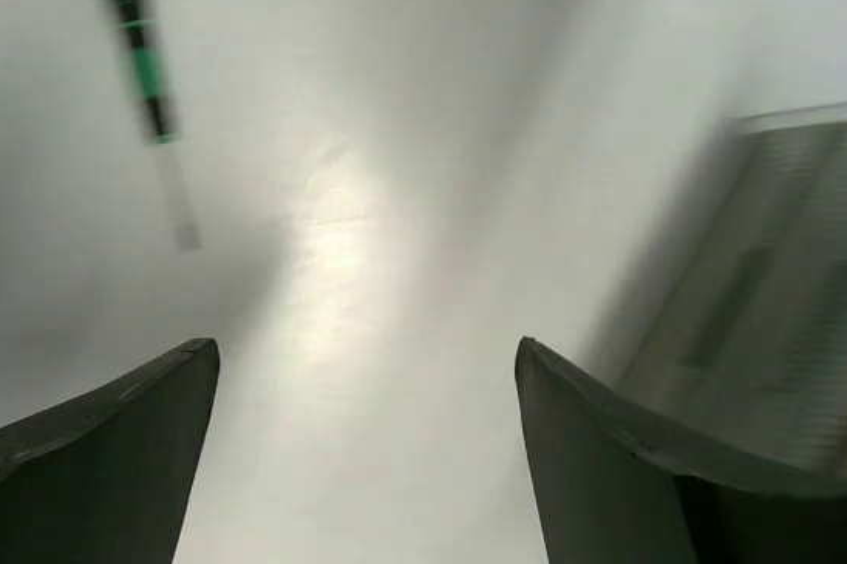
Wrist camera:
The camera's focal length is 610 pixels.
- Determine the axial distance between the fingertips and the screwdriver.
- 17.7 centimeters
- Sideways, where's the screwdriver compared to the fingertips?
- left by 10.7 centimeters
